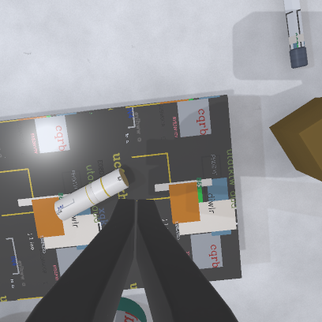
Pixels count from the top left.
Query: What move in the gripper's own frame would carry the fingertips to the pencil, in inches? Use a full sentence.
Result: The TCP reaches the pencil after a tool-frame translation of 4.4 inches to the right, 5.2 inches up and 2.2 inches forward.
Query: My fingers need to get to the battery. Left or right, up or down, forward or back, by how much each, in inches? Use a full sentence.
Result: The hand-frame displacement from the fingertips to the battery is 1.2 inches to the left, 0.1 inches up and 1.1 inches forward.
